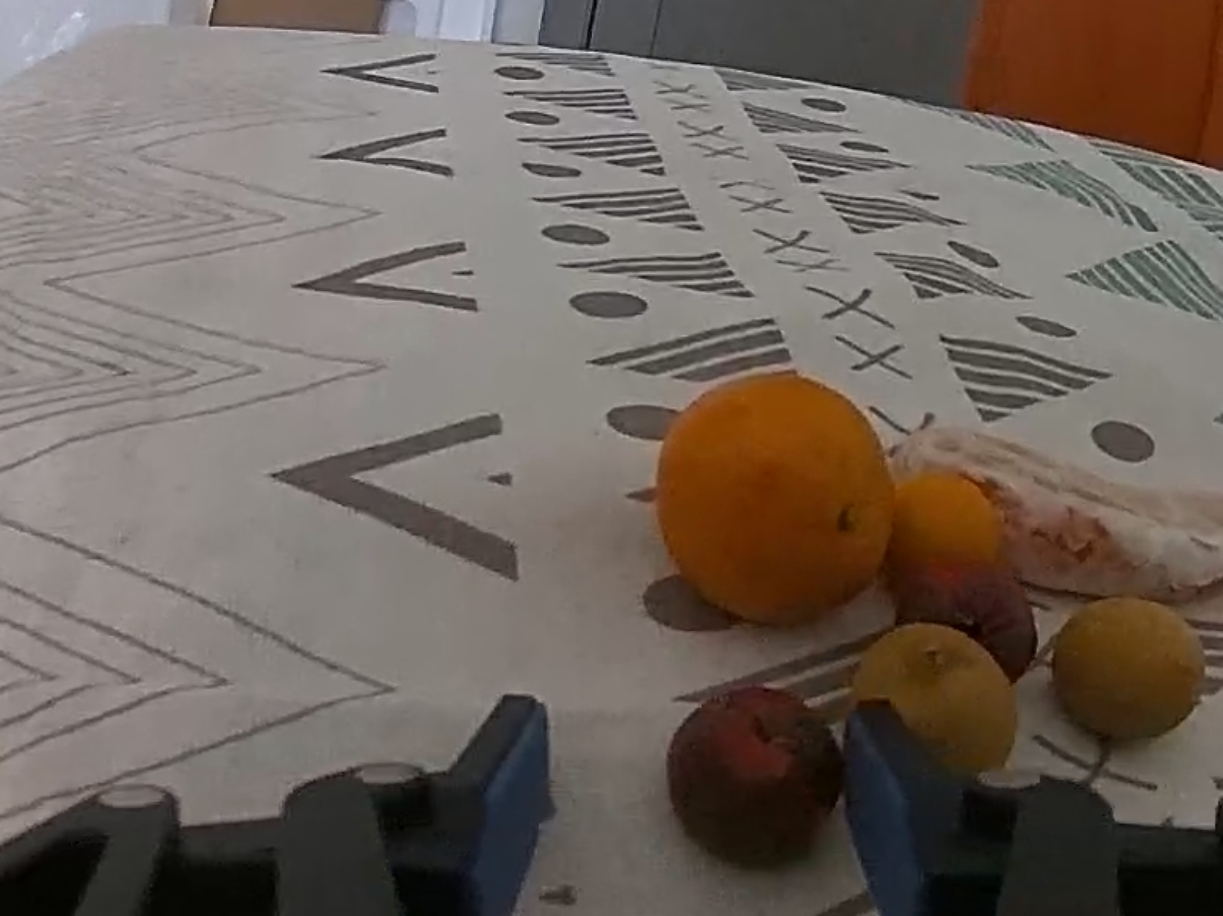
If the robot picked up the dark red fruit @ (x=979, y=603), which horizontal direction would it need to carry it to reach the orange @ (x=771, y=483)? -> Left
Is the orange @ (x=771, y=483) wider than 1in in width? Write 1 for yes and 0 for no. -> 1
